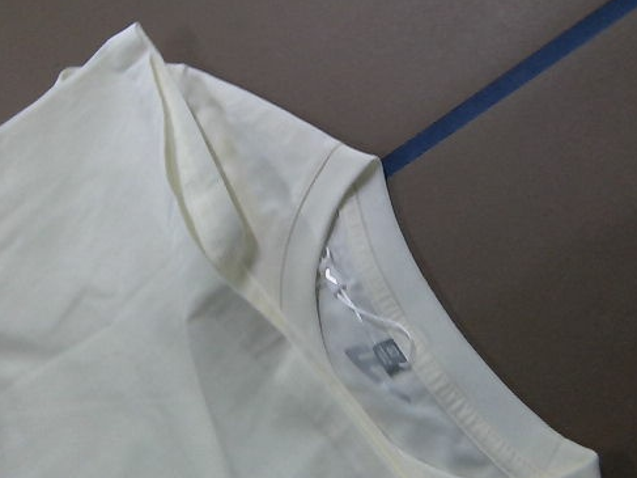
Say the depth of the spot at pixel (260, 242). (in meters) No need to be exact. It's 0.32 m away.
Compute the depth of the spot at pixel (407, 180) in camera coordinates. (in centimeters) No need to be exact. Roughly 29 cm.
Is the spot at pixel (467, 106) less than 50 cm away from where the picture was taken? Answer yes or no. yes
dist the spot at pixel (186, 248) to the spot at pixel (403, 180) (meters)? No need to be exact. They're about 0.13 m apart.
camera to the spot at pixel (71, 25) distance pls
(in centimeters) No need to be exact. The spot at pixel (71, 25) sits about 40 cm away.
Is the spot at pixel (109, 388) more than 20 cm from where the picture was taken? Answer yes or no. yes
